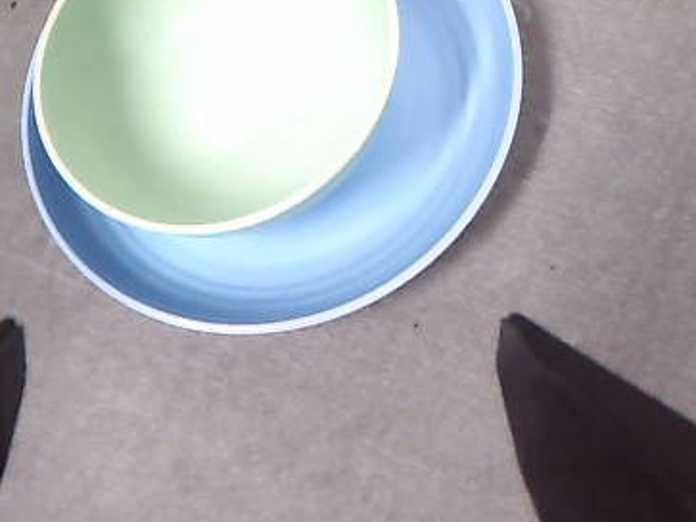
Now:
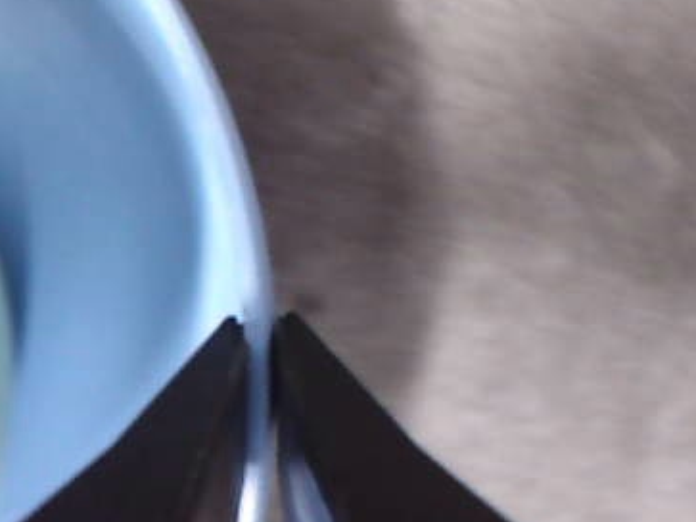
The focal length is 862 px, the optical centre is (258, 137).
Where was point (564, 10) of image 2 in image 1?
[597, 27]
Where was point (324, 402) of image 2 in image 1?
on the gripper
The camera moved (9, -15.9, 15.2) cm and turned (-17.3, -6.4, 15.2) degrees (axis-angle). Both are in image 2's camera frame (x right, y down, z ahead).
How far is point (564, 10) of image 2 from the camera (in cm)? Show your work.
In image 1: (597, 27)
Lens distortion: small
Without the rotation = (597, 27) rotated by (17.3, 6.4, -15.2) degrees = (673, -387)
Disparity in y = -387 − 10 = -397 px
Pixels from centre = -387 − 137 = -524 px
Depth = (focal length × move down − pixels from centre × move ahead) / disparity = (862 × (-15.9) − (-524) × 15.2) / (-397) = (-13705.8 − (-7964.8)) / (-397) = -5741 / (-397) = 14.5 cm
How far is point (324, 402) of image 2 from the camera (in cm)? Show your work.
In image 1: it moves with the camera, so can't triangulate
Depth by eye ≈ 9.4 cm
